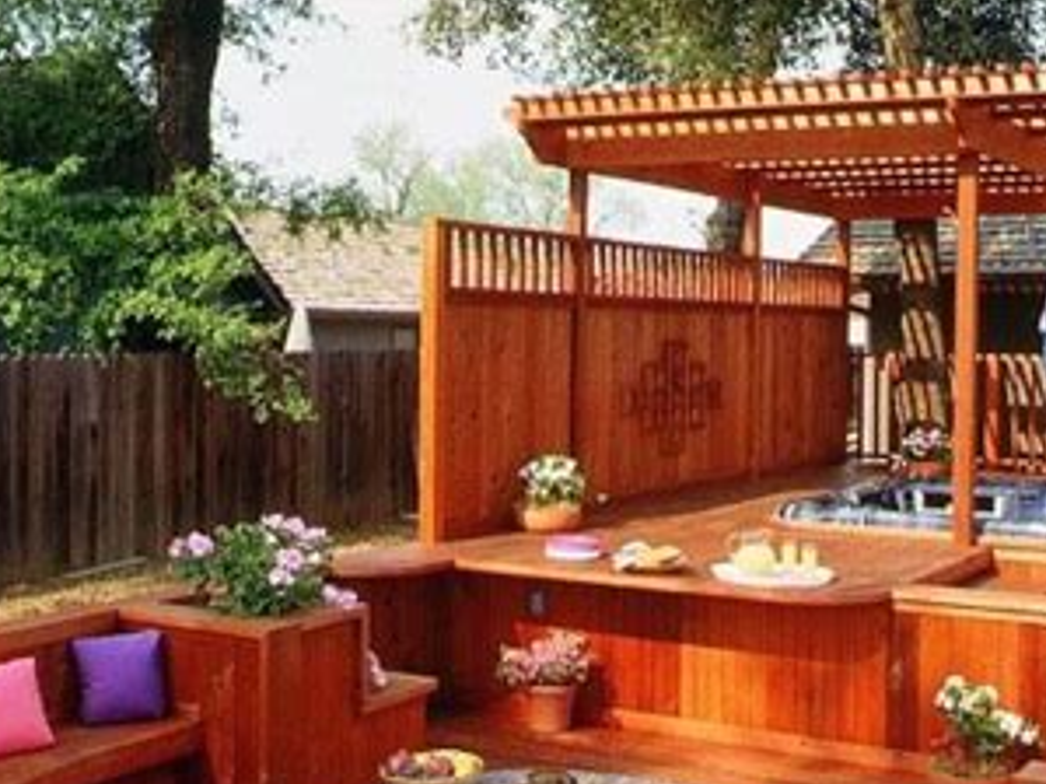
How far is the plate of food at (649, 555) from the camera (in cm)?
757.0
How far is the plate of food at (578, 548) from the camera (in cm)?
791.8
